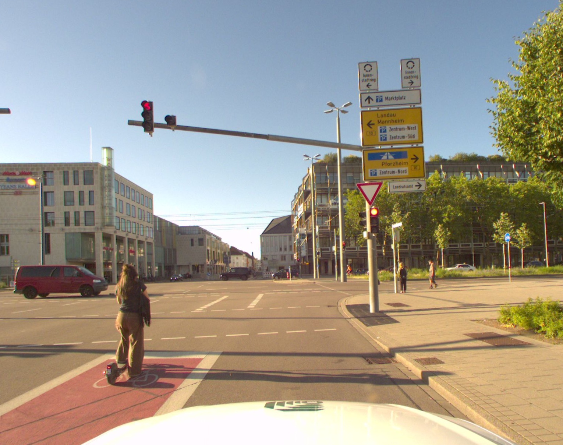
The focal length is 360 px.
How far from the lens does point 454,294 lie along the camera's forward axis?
50.0 feet

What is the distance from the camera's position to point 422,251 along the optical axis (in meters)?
66.6

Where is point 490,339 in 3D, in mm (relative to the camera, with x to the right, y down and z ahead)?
(3813, 2101, 6210)

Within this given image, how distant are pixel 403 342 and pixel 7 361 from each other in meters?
6.90

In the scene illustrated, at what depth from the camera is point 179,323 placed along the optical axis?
31.7ft

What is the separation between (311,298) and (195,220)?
935 inches

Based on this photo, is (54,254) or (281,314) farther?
(54,254)

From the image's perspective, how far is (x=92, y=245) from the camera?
66.5 metres

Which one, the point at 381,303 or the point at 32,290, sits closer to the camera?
the point at 381,303

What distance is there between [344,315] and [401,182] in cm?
443

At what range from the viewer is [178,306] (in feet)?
46.2

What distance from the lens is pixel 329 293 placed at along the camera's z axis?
1857 centimetres

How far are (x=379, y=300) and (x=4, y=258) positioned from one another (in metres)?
69.0

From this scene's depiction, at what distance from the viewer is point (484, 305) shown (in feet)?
35.9

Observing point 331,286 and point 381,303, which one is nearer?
point 381,303

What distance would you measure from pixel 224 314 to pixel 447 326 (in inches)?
266

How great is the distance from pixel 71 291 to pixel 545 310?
909 inches

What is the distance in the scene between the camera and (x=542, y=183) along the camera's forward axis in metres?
7.63

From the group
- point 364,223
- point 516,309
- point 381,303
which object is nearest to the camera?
point 516,309

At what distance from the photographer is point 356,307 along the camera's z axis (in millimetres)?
12596

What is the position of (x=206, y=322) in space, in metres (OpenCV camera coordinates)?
(-2.06, 2.76, 9.71)

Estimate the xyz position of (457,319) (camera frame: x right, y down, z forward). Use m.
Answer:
(4.37, 2.36, 8.49)

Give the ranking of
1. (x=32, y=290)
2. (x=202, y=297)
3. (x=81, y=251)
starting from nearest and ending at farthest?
(x=202, y=297) → (x=32, y=290) → (x=81, y=251)
